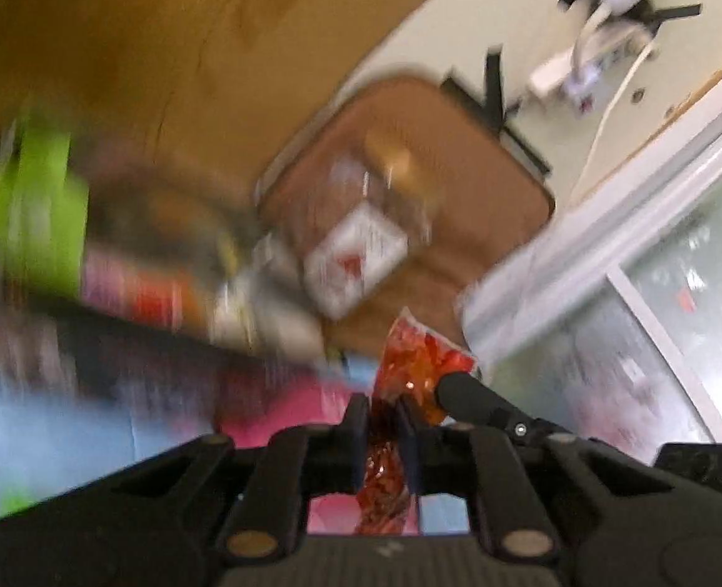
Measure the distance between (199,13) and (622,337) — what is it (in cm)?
60.3

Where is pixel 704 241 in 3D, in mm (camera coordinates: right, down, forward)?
(462, -72, 502)

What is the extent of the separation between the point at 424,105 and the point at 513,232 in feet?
0.85

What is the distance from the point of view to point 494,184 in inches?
20.32

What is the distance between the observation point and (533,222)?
0.60m

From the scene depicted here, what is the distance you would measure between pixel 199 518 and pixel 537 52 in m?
0.49

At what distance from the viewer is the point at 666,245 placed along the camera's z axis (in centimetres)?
53.9

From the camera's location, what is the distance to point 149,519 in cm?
6.3

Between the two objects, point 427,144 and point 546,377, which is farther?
point 546,377

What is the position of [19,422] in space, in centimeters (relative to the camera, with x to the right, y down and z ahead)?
(-16.2, 6.0, 17.0)

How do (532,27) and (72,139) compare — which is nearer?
(72,139)

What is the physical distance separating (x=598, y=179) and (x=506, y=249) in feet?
0.58

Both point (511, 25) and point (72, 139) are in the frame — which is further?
point (511, 25)

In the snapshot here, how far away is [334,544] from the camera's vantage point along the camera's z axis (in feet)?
0.20

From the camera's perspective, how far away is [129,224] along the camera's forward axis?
0.900 ft

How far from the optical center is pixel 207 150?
39.2 centimetres

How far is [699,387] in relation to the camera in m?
0.45

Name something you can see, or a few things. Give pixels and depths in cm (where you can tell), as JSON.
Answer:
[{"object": "red-orange snack packet", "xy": [420, 361]}, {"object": "green pack", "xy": [28, 217], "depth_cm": 19.6}, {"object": "white-labelled pack", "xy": [353, 260], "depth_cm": 38.8}, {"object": "brown tray", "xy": [478, 148], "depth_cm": 46.8}]
